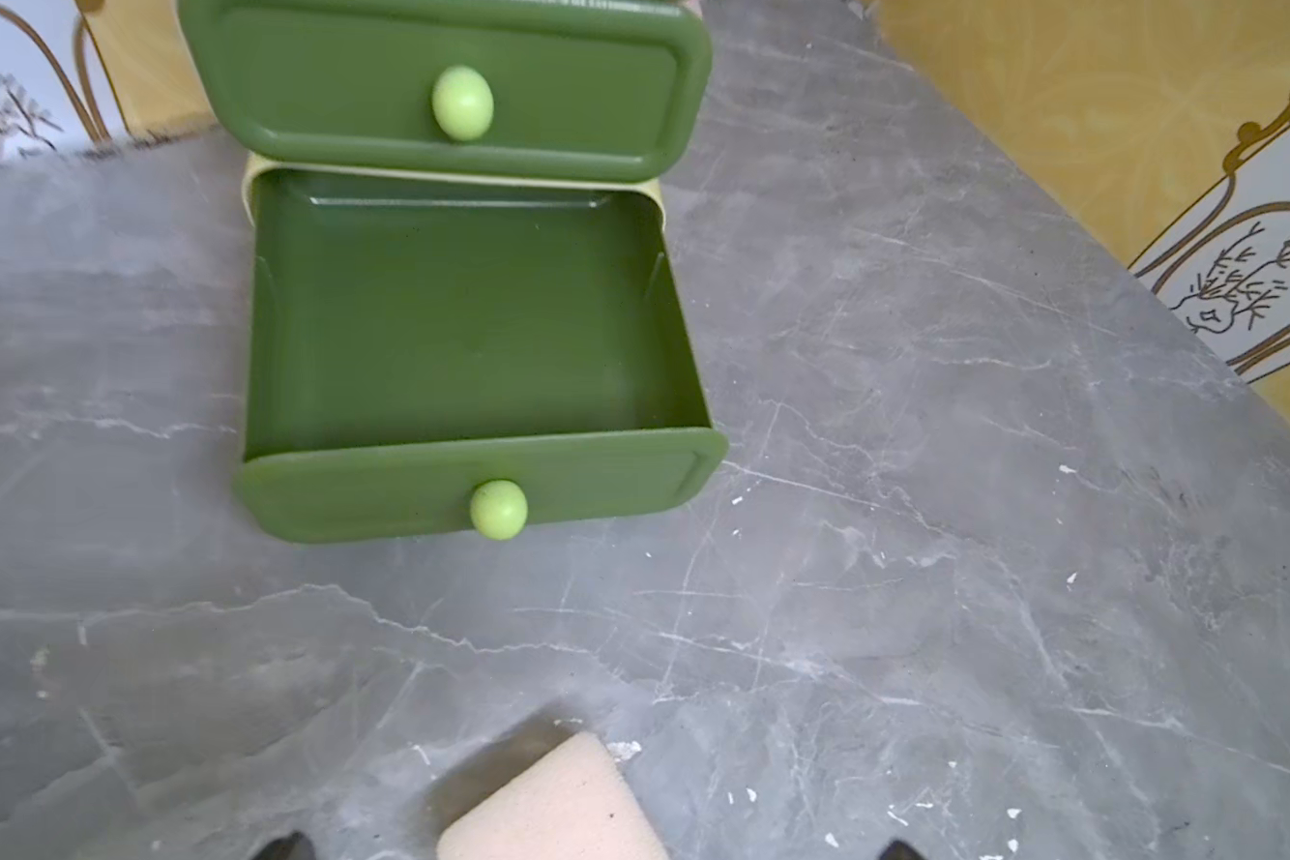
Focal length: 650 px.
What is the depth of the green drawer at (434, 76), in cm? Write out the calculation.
Actual size ≈ 19.0 cm
Edge pixels: (191, 50), (697, 106)
Apparent size = sqrt((697 - 191)^2 + (106 - 50)^2) = 509 px
Depth = focal length * actual size / apparent size = 650 * 19.0 / 509 = 24.3 cm
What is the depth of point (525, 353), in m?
0.333
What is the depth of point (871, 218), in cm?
44.3
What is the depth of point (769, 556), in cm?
32.4
